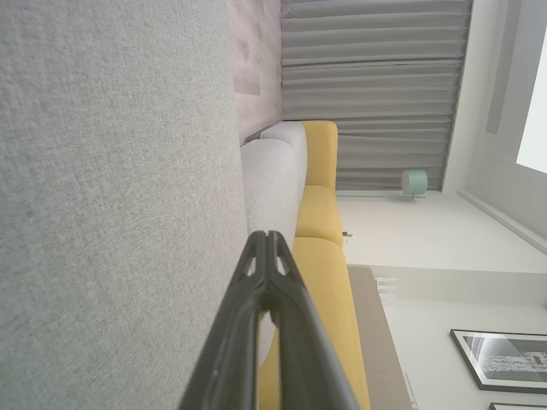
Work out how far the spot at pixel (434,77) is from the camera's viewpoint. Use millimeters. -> 3313
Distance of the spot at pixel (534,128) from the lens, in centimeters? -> 256.1
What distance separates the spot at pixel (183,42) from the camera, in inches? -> 9.3
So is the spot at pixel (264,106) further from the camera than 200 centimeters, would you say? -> Yes.
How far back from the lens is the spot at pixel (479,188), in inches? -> 134.0
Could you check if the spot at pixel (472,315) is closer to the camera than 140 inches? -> Yes.
